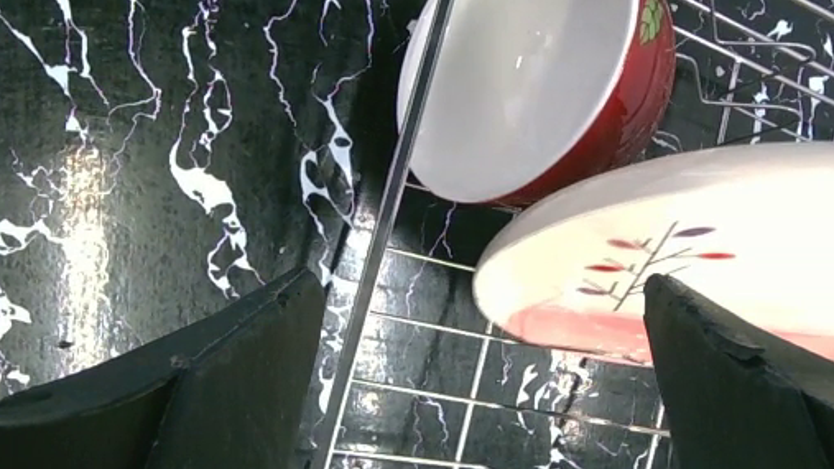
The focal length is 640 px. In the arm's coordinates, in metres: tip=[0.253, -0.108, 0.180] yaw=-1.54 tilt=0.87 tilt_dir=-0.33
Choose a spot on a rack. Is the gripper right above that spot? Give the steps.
Rack: pixel (760, 86)
Spot straight below the gripper: (351, 215)
Offset right in the image: about 0.250 m
Offset up in the image: about 0.074 m
Image right, in the arm's axes = (cos(yaw), sin(yaw)) = (cos(-1.54), sin(-1.54)) = (0.031, -1.000)
Image up, in the arm's axes = (-sin(yaw), cos(yaw)) = (1.000, 0.031)
Move = offset right * image right + offset up * image up = 0.250 * (0.031, -1.000) + 0.074 * (1.000, 0.031) = (0.082, -0.248) m
Target = tip + move = (0.253, -0.108) + (0.082, -0.248) = (0.335, -0.356) m
Distance to move = sqrt(0.082^2 + (-0.248)^2) = 0.261 m
Lined up (within 0.02 m)? 0.261 >= 0.02, so no
